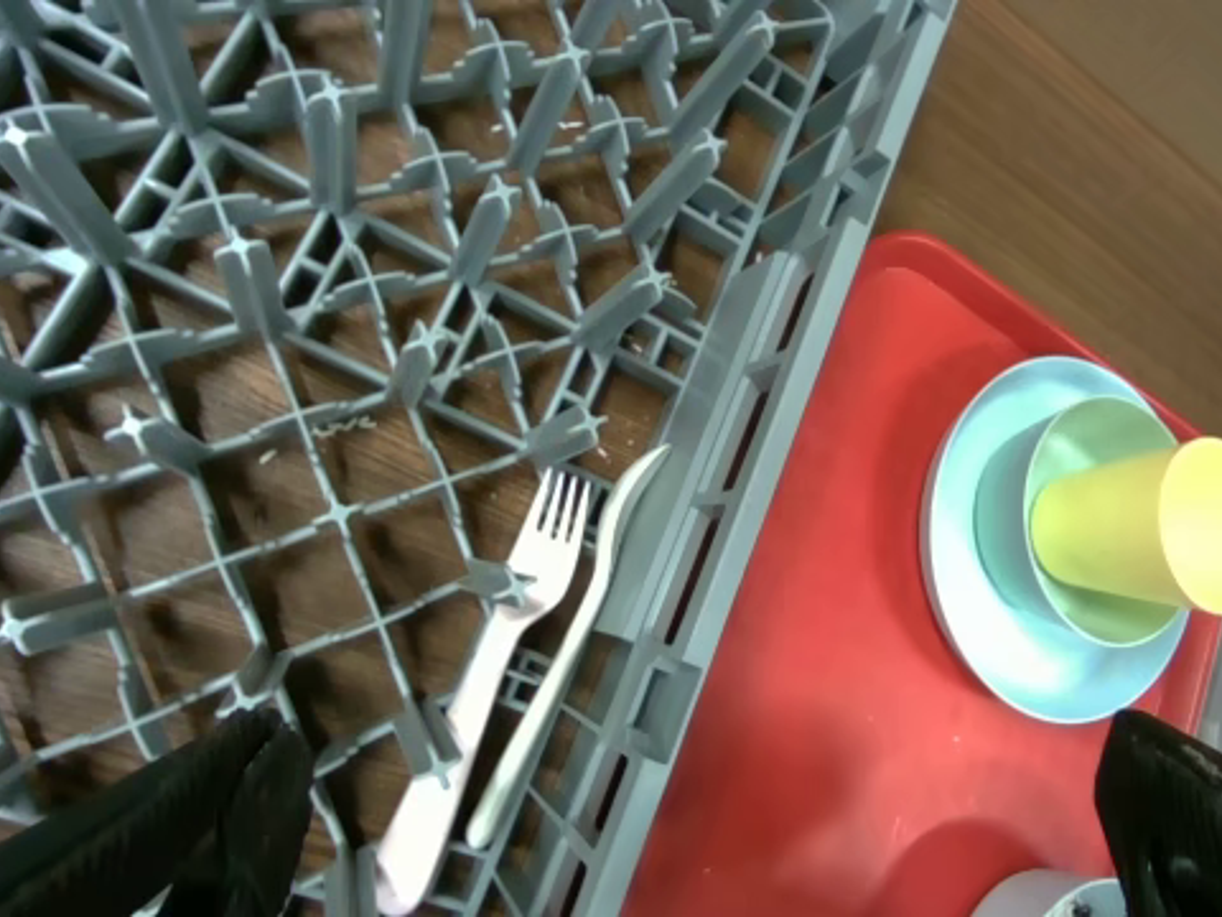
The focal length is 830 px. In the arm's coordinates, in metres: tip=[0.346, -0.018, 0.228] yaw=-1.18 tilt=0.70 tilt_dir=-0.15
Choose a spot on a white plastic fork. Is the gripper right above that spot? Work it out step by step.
White plastic fork: at (546, 551)
Going straight down, the gripper lands at: (451, 621)
Gap right in the image ≈ 0.029 m
Gap up in the image ≈ 0.027 m
Image right, in the arm's axes = (cos(yaw), sin(yaw)) = (cos(-1.18), sin(-1.18)) = (0.381, -0.925)
Image up, in the arm's axes = (-sin(yaw), cos(yaw)) = (0.925, 0.381)
Move = gap right · image right + gap up · image up = 0.029 · (0.381, -0.925) + 0.027 · (0.925, 0.381) = (0.036, -0.017) m
Goal = tip + move = (0.346, -0.018) + (0.036, -0.017) = (0.382, -0.035) m
Distance to move = √(0.036² + (-0.017)²) = 0.040 m
Lined up (within 0.02 m)? 0.040 ≥ 0.02, so no
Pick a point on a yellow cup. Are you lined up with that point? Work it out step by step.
Yellow cup: at (1151, 526)
Going straight down, the gripper lands at: (451, 621)
Gap right in the image ≈ 0.274 m
Gap up in the image ≈ 0.040 m
Image right, in the arm's axes = (cos(yaw), sin(yaw)) = (cos(-1.18), sin(-1.18)) = (0.381, -0.925)
Image up, in the arm's axes = (-sin(yaw), cos(yaw)) = (0.925, 0.381)
Move = gap right · image right + gap up · image up = 0.274 · (0.381, -0.925) + 0.040 · (0.925, 0.381) = (0.141, -0.238) m
Goal = tip + move = (0.346, -0.018) + (0.141, -0.238) = (0.487, -0.256) m
Distance to move = √(0.141² + (-0.238)²) = 0.277 m
Lined up (within 0.02 m)? 0.277 ≥ 0.02, so no
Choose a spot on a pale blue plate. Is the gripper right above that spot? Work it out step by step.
Pale blue plate: at (1067, 678)
Going straight down, the gripper lands at: (451, 621)
Gap right in the image ≈ 0.307 m
Gap up in the image ≈ -0.035 m
Image right, in the arm's axes = (cos(yaw), sin(yaw)) = (cos(-1.18), sin(-1.18)) = (0.381, -0.925)
Image up, in the arm's axes = (-sin(yaw), cos(yaw)) = (0.925, 0.381)
Move = gap right · image right + gap up · image up = 0.307 · (0.381, -0.925) + (-0.035) · (0.925, 0.381) = (0.085, -0.297) m
Goal = tip + move = (0.346, -0.018) + (0.085, -0.297) = (0.431, -0.315) m
Distance to move = √(0.085² + (-0.297)²) = 0.309 m
Lined up (within 0.02 m)? 0.309 ≥ 0.02, so no
